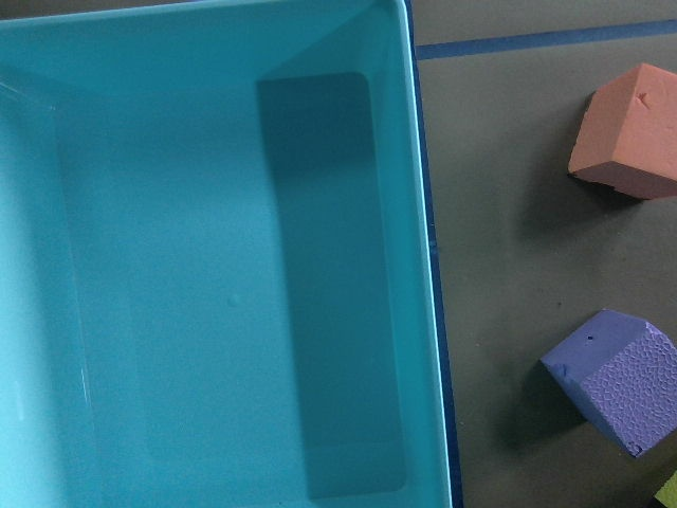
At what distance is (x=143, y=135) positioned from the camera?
341mm

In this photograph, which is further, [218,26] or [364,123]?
[364,123]

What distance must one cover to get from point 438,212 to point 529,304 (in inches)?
3.68

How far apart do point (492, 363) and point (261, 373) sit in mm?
166

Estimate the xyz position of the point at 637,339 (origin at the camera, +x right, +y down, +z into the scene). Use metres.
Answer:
(0.182, 0.050, 0.299)

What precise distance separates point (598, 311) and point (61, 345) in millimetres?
374

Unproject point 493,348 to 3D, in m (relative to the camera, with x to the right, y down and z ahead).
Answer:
(0.111, 0.066, 0.354)

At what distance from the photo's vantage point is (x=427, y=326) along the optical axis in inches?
9.88

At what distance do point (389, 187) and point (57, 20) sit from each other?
0.658 ft

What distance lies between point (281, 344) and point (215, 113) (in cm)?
16.8

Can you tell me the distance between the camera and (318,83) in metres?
0.341

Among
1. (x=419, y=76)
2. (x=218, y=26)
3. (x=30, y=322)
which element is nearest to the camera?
(x=218, y=26)

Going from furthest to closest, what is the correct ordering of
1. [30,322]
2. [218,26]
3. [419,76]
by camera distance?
[419,76]
[30,322]
[218,26]

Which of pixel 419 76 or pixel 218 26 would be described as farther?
pixel 419 76

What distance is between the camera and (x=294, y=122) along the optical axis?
0.342 meters

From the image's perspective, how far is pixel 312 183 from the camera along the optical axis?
34.5 centimetres

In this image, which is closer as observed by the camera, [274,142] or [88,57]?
[88,57]

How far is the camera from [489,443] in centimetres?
35.8

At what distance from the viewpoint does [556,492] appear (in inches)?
14.20

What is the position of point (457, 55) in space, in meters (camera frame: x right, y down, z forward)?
(0.083, -0.140, 0.343)

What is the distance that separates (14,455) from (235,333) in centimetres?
14.6

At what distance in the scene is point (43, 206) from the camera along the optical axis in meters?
0.324

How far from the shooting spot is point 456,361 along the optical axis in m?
0.355
